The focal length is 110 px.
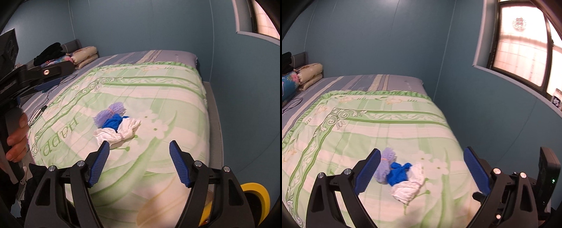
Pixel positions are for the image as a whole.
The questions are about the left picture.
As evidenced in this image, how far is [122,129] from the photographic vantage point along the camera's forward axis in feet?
0.950

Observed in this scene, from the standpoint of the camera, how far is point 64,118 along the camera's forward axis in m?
0.436

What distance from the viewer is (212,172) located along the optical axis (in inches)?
2.56

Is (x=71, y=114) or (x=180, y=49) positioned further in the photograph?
(x=180, y=49)

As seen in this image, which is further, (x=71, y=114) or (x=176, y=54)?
(x=176, y=54)

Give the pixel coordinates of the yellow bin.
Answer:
[259, 196]

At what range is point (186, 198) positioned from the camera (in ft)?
0.520

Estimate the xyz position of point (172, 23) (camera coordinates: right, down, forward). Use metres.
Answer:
(0.448, -1.249, 1.054)

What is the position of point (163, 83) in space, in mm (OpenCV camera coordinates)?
(107, -140, 472)

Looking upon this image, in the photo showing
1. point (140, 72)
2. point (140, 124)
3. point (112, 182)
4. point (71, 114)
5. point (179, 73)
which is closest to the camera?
point (112, 182)

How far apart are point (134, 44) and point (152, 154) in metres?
1.743

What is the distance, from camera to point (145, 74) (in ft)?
1.951

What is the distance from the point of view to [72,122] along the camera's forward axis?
1.295 feet

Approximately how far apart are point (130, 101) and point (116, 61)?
3.336 ft

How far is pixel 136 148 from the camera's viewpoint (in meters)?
0.262

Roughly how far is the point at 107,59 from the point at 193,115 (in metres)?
1.599

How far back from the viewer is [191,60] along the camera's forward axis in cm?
91.4

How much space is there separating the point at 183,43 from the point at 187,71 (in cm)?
105.2
